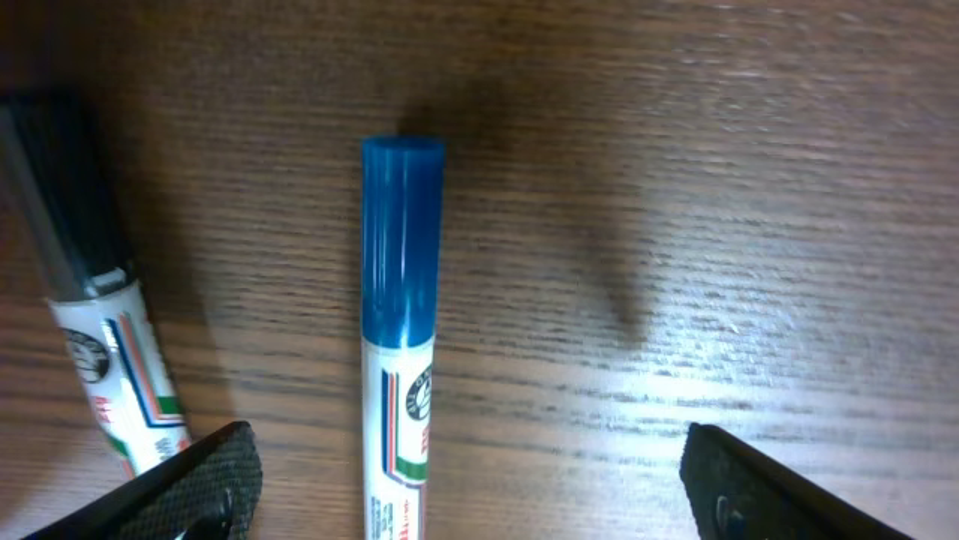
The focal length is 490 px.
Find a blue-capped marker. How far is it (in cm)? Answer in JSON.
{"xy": [400, 158], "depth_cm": 8.0}
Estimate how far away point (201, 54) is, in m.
0.089
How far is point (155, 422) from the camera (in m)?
0.110
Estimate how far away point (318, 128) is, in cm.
9.3
